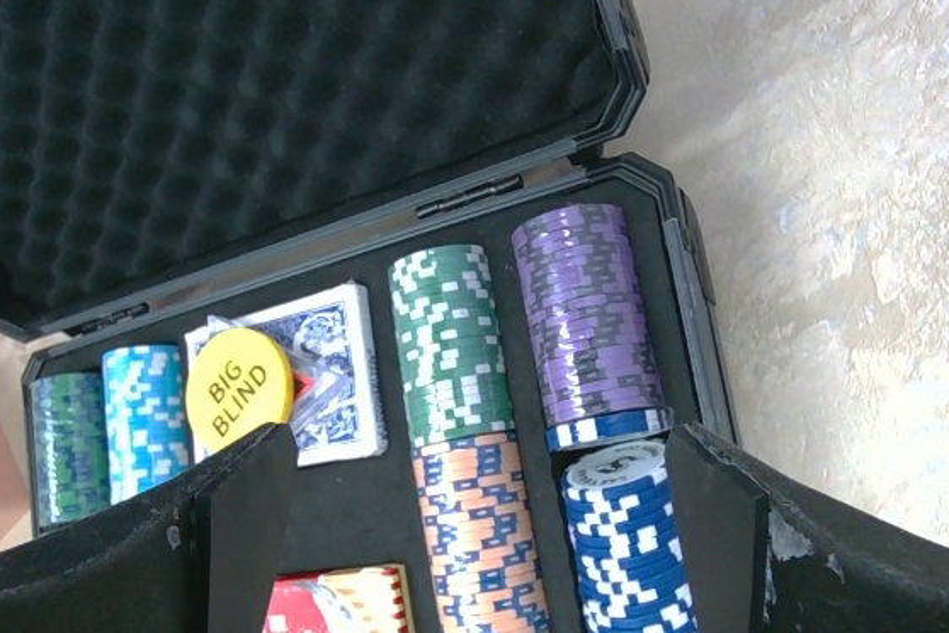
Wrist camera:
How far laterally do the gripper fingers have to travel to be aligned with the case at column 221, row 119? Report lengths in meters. Should be 0.106 m left.
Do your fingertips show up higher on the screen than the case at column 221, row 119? No.
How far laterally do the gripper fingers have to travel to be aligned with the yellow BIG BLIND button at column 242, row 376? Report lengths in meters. Should be 0.092 m left.
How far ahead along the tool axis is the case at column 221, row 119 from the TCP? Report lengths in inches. Around 7.1 in forward.
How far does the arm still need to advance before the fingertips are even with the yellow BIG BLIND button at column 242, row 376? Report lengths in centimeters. 8.9 cm or so.
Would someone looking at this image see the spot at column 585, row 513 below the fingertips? Yes.
